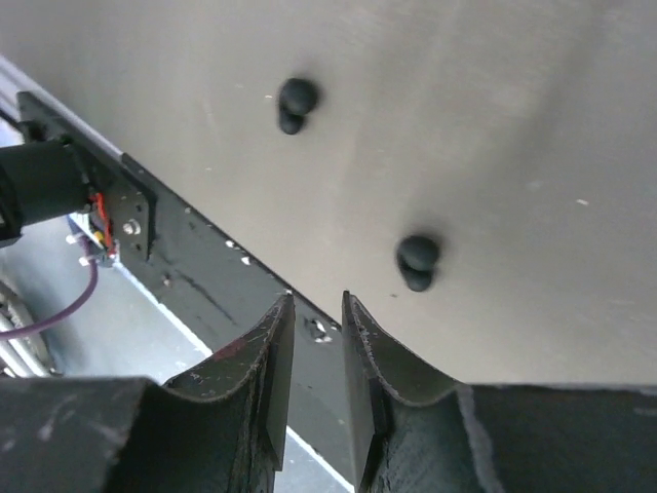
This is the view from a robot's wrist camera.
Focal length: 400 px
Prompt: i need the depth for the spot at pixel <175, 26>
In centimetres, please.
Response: 23.2 cm

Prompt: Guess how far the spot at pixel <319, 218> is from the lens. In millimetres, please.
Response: 221 mm

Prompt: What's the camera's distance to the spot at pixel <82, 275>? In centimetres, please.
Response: 46.5 cm

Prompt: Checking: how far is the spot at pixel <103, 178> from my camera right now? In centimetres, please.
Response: 32.8 cm

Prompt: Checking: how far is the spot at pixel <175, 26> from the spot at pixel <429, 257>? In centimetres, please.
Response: 19.7 cm

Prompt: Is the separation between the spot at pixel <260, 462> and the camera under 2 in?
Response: No

